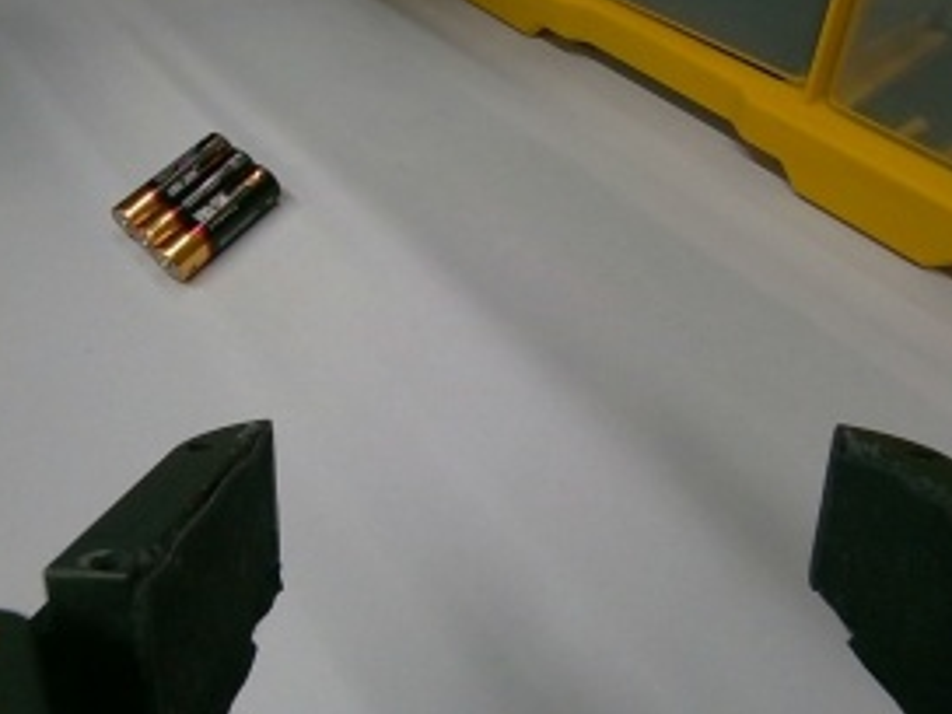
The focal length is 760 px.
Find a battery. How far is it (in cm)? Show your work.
Position in the image: (229, 211)
Edge pixels: (166, 264), (270, 175)
Span in the image = sqrt((270 - 166)^2 + (264 - 175)^2) = 137 px
True span: about 4.8 cm
Distance from the camera = focal length * true span / span in the image = 760 * 4.8 / 137 = 26.6 cm
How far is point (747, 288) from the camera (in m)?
0.232
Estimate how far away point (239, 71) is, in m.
0.332
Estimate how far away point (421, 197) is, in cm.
27.1
